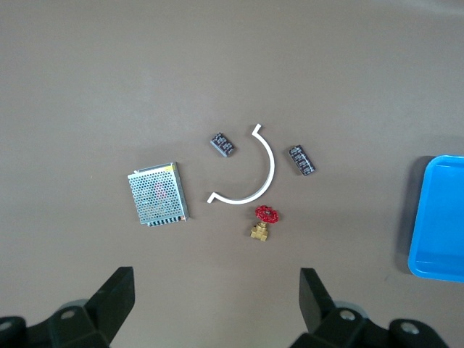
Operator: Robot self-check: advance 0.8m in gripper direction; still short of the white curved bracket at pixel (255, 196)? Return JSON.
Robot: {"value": false}
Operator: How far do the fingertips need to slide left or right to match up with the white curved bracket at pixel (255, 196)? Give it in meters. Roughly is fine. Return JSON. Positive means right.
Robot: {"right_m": 0.06}
